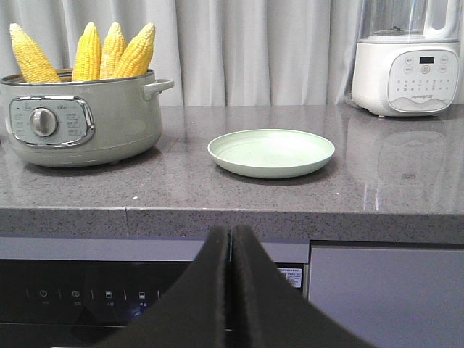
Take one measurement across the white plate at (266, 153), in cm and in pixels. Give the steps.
Physical size ~ 18.6 cm
Opposite edges: (210, 153), (333, 153)
Size in the image = 333 - 210 = 123 px
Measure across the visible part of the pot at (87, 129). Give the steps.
Physical size ~ 12.2 cm
Opposite edges: (87, 82), (87, 165)
Size in the image = 165 - 82 = 83 px
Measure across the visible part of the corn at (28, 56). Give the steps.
Physical size ~ 4.2 cm
Opposite edges: (18, 63), (40, 49)
Size in the image = sqrt((40 - 18)**2 + (63 - 49)**2) = 26 px
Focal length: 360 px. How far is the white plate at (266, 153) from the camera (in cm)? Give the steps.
Distance = focal length * physical size / size in the image = 360 * 18.6 / 123 = 54.4 cm
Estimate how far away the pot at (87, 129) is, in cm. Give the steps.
Distance = focal length * physical size / size in the image = 360 * 12.2 / 83 = 52.9 cm
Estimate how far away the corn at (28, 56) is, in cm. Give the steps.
Distance = focal length * physical size / size in the image = 360 * 4.2 / 26 = 58.2 cm
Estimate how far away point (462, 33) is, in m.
0.876
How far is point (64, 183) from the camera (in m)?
0.514
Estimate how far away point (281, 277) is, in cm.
8.6
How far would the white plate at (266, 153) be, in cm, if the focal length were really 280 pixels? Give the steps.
Distance = focal length * physical size / size in the image = 280 * 18.6 / 123 = 42.3 cm
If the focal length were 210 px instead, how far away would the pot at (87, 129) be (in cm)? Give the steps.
Distance = focal length * physical size / size in the image = 210 * 12.2 / 83 = 30.9 cm
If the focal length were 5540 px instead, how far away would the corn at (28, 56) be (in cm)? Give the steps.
Distance = focal length * physical size / size in the image = 5540 * 4.2 / 26 = 894.9 cm
